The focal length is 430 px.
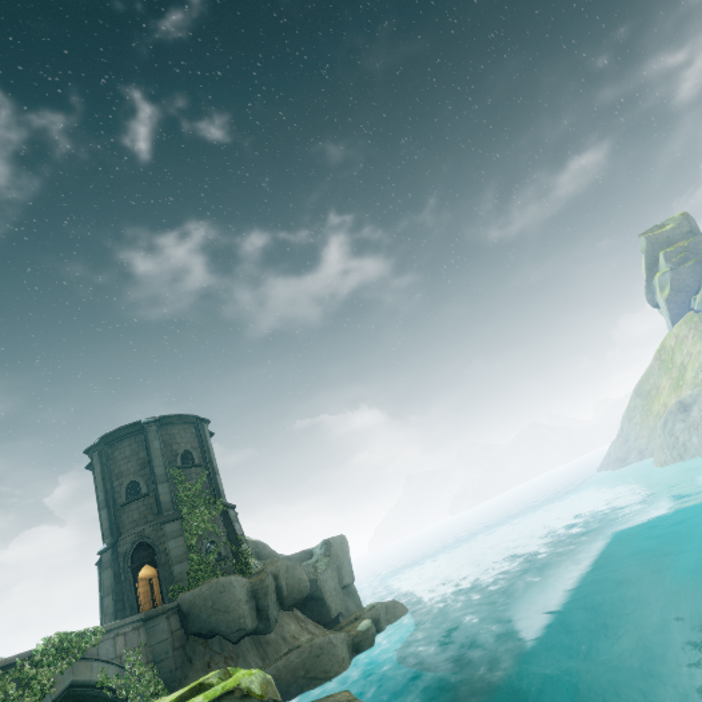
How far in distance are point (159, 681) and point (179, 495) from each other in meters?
8.62

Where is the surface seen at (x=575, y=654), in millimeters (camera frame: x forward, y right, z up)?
(28155, 14777, -19908)

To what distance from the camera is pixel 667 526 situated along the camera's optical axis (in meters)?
30.1

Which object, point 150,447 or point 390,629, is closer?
point 390,629

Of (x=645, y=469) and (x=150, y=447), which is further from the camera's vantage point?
(x=645, y=469)

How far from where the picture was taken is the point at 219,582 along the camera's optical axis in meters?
19.5

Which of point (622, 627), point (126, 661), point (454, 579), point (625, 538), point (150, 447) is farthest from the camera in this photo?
point (454, 579)

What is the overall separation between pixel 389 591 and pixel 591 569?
46217 millimetres

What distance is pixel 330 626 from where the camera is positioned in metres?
23.6

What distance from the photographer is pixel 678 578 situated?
901 inches

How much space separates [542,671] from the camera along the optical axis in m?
24.0

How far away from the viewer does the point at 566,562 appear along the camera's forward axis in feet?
147

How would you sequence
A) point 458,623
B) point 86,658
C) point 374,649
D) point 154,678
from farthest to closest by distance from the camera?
point 458,623 → point 374,649 → point 154,678 → point 86,658

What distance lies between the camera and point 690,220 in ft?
183

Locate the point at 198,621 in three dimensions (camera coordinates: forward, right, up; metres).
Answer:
(18.91, -6.58, -11.66)

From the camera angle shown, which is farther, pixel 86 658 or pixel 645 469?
pixel 645 469

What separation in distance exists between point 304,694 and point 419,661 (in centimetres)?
3297

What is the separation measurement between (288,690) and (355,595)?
9816 mm

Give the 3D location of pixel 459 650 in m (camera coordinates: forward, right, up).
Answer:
(43.28, 10.94, -30.00)

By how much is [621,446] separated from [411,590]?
130 feet

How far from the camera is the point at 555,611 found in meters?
31.3

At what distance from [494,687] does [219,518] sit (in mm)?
17727

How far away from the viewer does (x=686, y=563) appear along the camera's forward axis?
22.9 m
